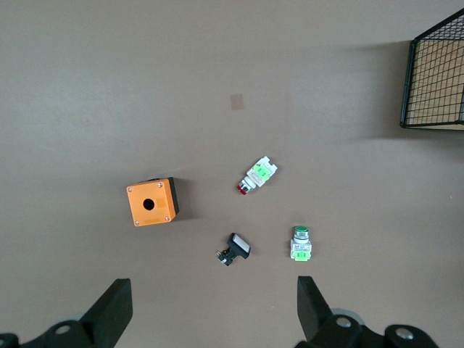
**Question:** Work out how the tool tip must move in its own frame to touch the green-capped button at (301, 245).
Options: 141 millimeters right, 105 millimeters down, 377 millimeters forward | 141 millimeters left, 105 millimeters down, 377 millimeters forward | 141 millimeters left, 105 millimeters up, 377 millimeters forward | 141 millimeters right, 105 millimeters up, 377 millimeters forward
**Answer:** 141 millimeters right, 105 millimeters down, 377 millimeters forward

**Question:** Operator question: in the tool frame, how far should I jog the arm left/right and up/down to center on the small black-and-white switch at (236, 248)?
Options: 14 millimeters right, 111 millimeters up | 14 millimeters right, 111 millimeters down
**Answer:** 14 millimeters right, 111 millimeters down

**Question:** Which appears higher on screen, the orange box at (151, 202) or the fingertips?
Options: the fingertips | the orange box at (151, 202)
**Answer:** the orange box at (151, 202)

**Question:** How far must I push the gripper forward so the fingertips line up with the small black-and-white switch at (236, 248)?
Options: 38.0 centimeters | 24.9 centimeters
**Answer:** 38.0 centimeters

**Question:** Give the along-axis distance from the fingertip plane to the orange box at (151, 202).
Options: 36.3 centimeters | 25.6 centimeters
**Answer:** 36.3 centimeters

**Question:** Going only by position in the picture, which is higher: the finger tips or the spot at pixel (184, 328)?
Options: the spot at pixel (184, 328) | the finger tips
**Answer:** the finger tips

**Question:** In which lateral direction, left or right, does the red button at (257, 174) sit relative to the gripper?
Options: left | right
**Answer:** right

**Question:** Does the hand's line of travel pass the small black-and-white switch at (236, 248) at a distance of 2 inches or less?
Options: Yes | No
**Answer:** No

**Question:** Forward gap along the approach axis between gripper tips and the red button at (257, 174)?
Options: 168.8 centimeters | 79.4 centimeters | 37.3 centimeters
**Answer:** 37.3 centimeters

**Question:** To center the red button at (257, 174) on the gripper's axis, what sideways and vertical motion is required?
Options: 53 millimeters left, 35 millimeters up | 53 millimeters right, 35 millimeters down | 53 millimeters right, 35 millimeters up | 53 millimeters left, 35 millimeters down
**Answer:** 53 millimeters right, 35 millimeters up

